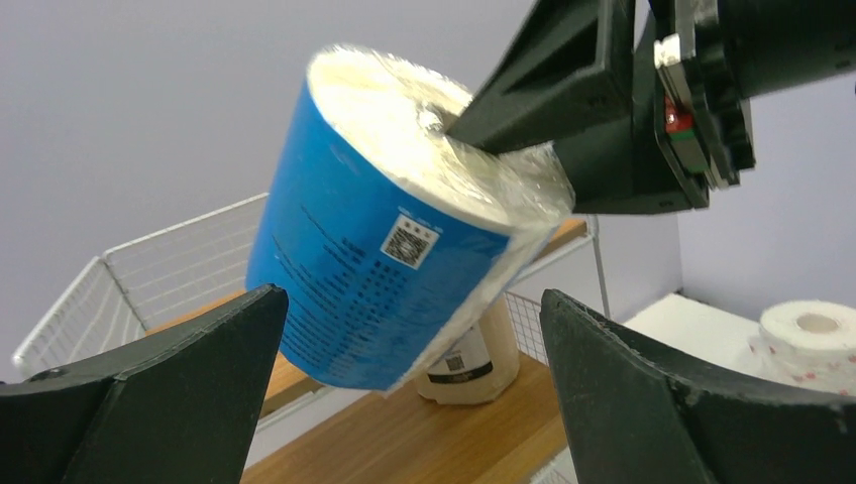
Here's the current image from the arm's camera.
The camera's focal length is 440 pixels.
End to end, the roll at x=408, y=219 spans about 139 mm.
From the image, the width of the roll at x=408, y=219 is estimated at 91 mm.
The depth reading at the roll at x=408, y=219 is 130 mm.
